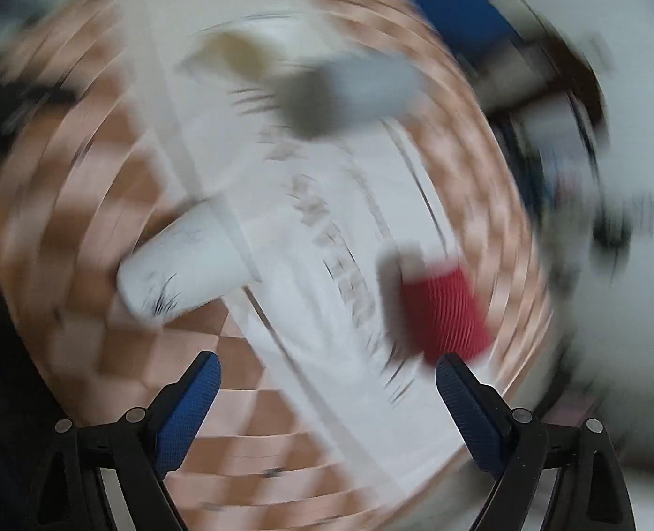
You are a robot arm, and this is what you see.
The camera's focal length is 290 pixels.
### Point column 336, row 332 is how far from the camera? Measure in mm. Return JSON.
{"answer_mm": 273}

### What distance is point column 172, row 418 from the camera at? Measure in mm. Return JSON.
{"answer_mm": 60}

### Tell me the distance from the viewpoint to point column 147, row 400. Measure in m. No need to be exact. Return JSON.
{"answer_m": 0.20}

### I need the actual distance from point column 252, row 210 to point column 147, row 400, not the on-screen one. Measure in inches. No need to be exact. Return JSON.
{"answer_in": 8}

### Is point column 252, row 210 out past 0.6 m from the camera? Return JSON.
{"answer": false}

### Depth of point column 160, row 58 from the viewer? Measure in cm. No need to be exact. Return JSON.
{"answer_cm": 20}

